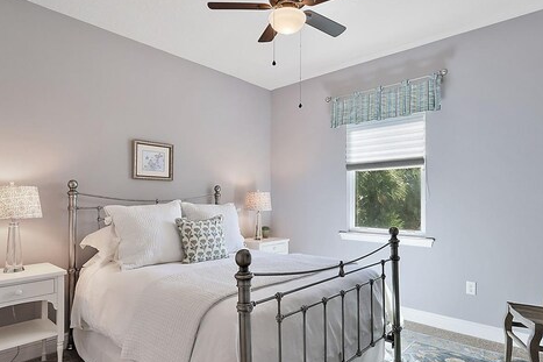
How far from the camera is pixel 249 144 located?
452 centimetres

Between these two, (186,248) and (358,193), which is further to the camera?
(358,193)

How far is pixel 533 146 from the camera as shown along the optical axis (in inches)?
112

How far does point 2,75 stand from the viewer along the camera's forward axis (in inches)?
104

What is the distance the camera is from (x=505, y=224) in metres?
2.94

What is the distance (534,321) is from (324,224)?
2.31m

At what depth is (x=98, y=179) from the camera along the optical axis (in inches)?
123

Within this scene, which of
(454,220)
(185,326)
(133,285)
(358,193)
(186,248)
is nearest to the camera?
(185,326)

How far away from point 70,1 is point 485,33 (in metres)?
3.47

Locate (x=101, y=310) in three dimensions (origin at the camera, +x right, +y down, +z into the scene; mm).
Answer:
(-1116, 852, 2267)

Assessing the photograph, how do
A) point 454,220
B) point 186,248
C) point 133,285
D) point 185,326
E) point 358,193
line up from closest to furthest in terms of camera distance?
1. point 185,326
2. point 133,285
3. point 186,248
4. point 454,220
5. point 358,193

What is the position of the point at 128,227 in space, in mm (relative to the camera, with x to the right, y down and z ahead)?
(-1071, 353, 2607)

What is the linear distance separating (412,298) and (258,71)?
9.94 feet

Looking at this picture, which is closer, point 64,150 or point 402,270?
point 64,150

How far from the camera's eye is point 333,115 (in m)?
4.09

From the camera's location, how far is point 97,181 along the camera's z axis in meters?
3.12

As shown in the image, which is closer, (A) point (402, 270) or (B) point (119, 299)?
(B) point (119, 299)

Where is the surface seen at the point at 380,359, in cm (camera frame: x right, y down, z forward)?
(79, 130, 247)

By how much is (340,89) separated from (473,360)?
2.95 metres

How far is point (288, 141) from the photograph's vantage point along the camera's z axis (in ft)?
15.1

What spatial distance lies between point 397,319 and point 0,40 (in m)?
3.56

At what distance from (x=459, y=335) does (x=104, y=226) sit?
334 cm

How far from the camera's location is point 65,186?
291 cm
